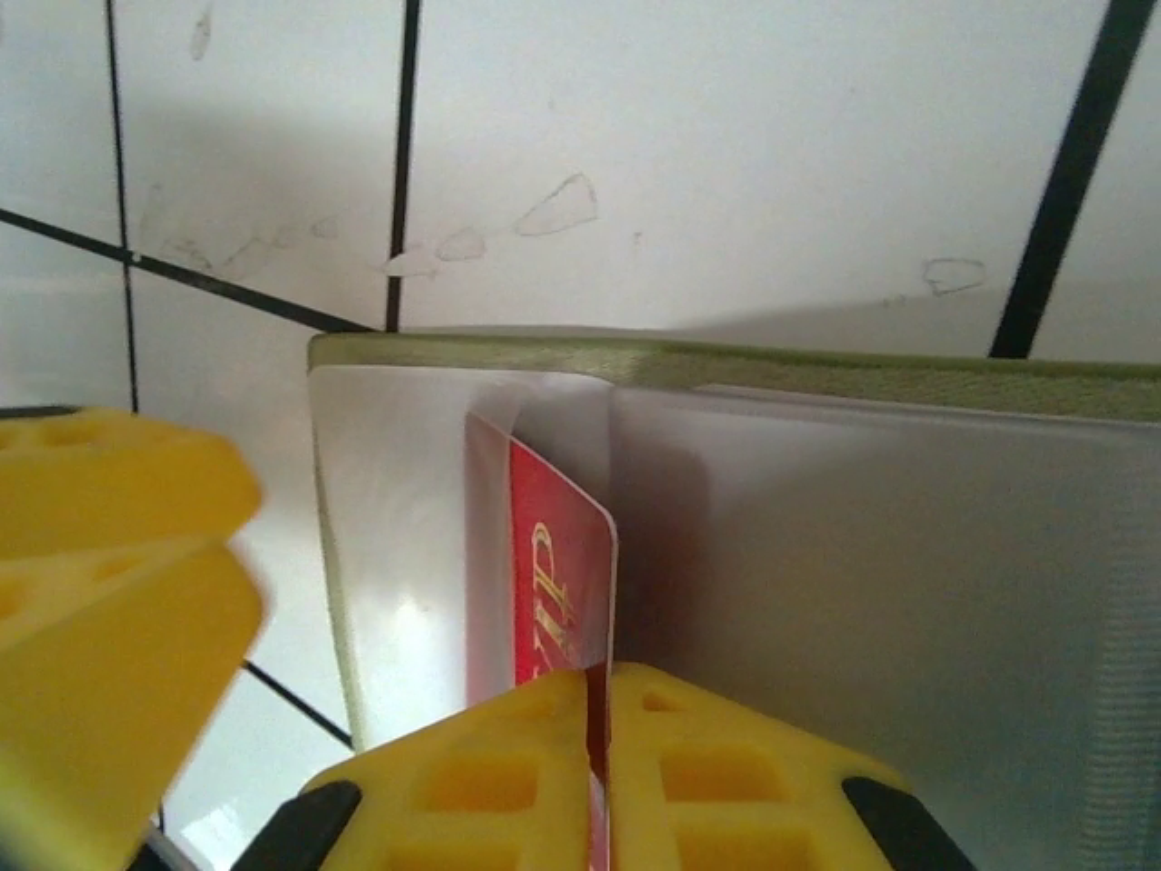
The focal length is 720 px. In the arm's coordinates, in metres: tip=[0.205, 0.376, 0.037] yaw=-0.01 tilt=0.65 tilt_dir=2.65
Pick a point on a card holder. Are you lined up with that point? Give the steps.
Card holder: at (871, 527)
Where the gripper would land, going straight down: (669, 647)
Gap right in the picture ≈ 0.029 m
Gap up in the picture ≈ 0.023 m
Picture right, in the arm's axes = (cos(yaw), sin(yaw)) = (cos(-0.01), sin(-0.01)) = (1.000, -0.010)
Picture up, in the arm's axes = (-sin(yaw), cos(yaw)) = (0.010, 1.000)
Move = gap right * picture right + gap up * picture up = 0.029 * (1.000, -0.010) + 0.023 * (0.010, 1.000) = (0.029, 0.023) m
Goal = tip + move = (0.205, 0.376) + (0.029, 0.023) = (0.234, 0.399) m
Length of the move = sqrt(0.029^2 + 0.023^2) = 0.037 m
Lined up (within 0.02 m)? 0.037 >= 0.02, so no
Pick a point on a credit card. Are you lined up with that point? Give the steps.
Credit card: at (554, 547)
Where the gripper would land, going straight down: (669, 647)
Gap right in the picture ≈ -0.013 m
Gap up in the picture ≈ 0.017 m
Picture right, in the arm's axes = (cos(yaw), sin(yaw)) = (cos(-0.01), sin(-0.01)) = (1.000, -0.010)
Picture up, in the arm's axes = (-sin(yaw), cos(yaw)) = (0.010, 1.000)
Move = gap right * picture right + gap up * picture up = -0.013 * (1.000, -0.010) + 0.017 * (0.010, 1.000) = (-0.013, 0.017) m
Goal = tip + move = (0.205, 0.376) + (-0.013, 0.017) = (0.192, 0.393) m
Length of the move = sqrt((-0.013)^2 + 0.017^2) = 0.021 m
Lined up (within 0.02 m)? 0.021 >= 0.02, so no
